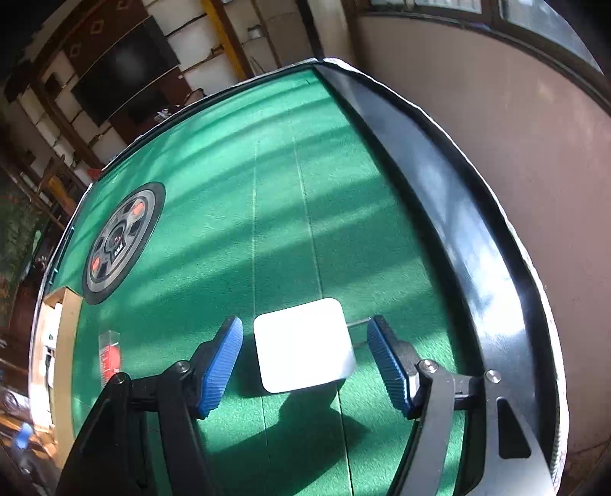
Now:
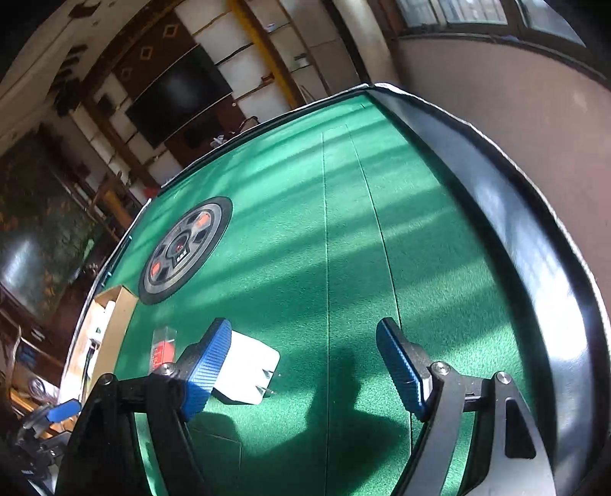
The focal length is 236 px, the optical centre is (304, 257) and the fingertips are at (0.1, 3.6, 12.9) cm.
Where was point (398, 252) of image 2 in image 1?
[328, 249]
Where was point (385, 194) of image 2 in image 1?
[317, 183]
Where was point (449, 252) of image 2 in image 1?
[383, 251]
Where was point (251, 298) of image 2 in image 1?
[183, 298]
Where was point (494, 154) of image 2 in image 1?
[442, 141]
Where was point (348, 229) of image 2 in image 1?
[276, 222]
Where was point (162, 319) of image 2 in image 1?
[106, 320]
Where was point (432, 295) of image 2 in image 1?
[361, 298]
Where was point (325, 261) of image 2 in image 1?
[252, 258]
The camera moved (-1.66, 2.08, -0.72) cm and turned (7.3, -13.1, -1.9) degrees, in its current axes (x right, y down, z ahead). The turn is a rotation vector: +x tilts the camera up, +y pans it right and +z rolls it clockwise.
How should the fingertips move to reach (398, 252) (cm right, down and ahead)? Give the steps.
Same point in image 1: (328, 249)
Lens distortion: small
With the camera's turn undone = (328, 249) rotated by (-7.3, 13.1, 1.9) degrees = (385, 281)
Shift in y = 281 - 252 = 29 px
Pixels from centre = 281 - 257 = 24 px
Depth = (focal length * move down - pixels from centre * move ahead) / shift = (236 * 2.08 - 24 * (-0.72)) / 29 = (490.88 - (-17.28)) / 29 = 508.16 / 29 = 17.5 cm
Right of the camera ≈ 7.4 cm
Down from the camera ≈ -0.4 cm
From the fingertips = (right, down, depth) - fingertips = (7.4, -0.4, 17.5) - (0.1, 3.6, 12.9) = (7.3, -4.0, 4.6) cm
Between the fingers? no
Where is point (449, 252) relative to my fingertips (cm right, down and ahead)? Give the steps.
Same point in image 1: (383, 251)
Lens distortion: large, but it has little effect on this depth
With the camera's turn undone = (383, 251) rotated by (-7.3, 13.1, 1.9) degrees = (450, 286)
Shift in y = 286 - 252 = 34 px
Pixels from centre = 286 - 257 = 29 px
Depth = (focal length * move down - pixels from centre * move ahead) / shift = (236 * 2.08 - 29 * (-0.72)) / 34 = (490.88 - (-20.88)) / 34 = 511.76 / 34 = 15.1 cm
Right of the camera ≈ 10.8 cm
Down from the camera ≈ -0.3 cm
From the fingertips = (right, down, depth) - fingertips = (10.8, -0.3, 15.1) - (0.1, 3.6, 12.9) = (10.7, -3.9, 2.2) cm
Between the fingers? no
